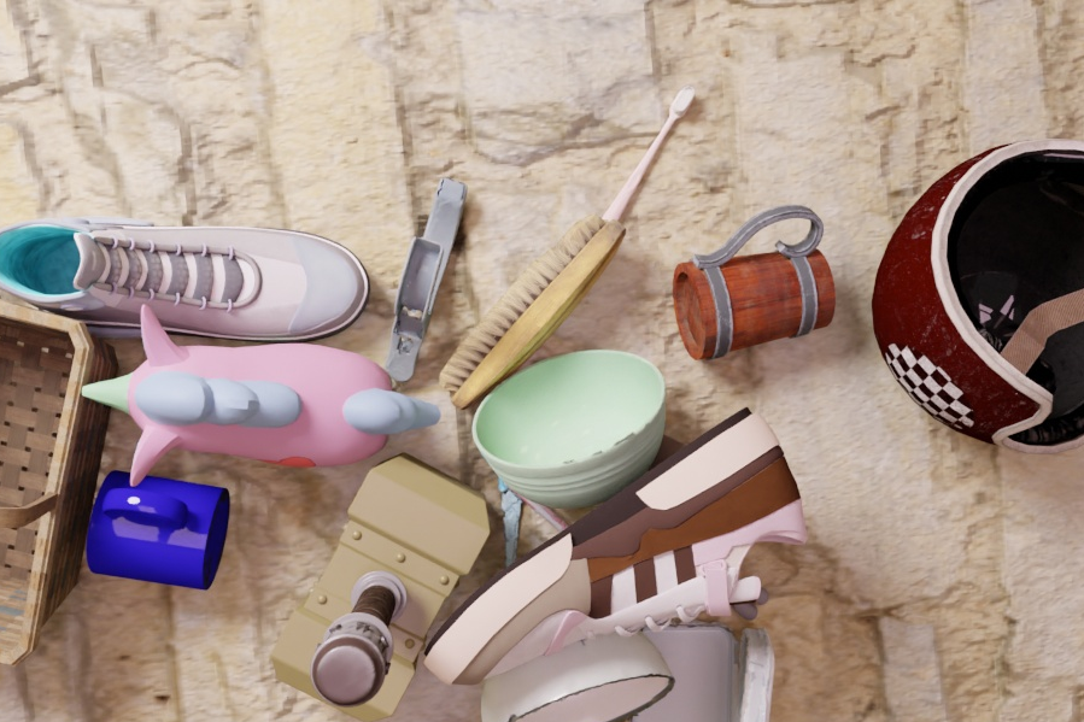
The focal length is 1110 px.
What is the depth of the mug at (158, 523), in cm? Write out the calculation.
Edges: (89, 519), (225, 540)
Physical size across the view: about 10.2 cm
Apparent size = sqrt((225 - 89)^2 + (540 - 519)^2) = 138 px
Distance = focal length * physical size / apparent size = 1110 * 10.2 / 138 = 82.0 cm
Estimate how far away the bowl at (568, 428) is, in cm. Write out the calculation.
Edges: (472, 426), (665, 426)
Physical size across the view: about 14.8 cm
Apparent size = 665 - 472 = 193 px
Distance = focal length * physical size / apparent size = 1110 * 14.8 / 193 = 85.1 cm
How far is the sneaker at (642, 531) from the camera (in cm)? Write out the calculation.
Edges: (437, 678), (779, 446)
Physical size across the view: about 29.2 cm
Apparent size = sqrt((779 - 437)^2 + (678 - 446)^2) = 413 px
Distance = focal length * physical size / apparent size = 1110 * 29.2 / 413 = 78.5 cm
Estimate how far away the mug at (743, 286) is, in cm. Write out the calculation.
Edges: (674, 309), (830, 268)
Physical size across the view: about 12.8 cm
Apparent size = sqrt((830 - 674)^2 + (309 - 268)^2) = 161 px
Distance = focal length * physical size / apparent size = 1110 * 12.8 / 161 = 88.2 cm
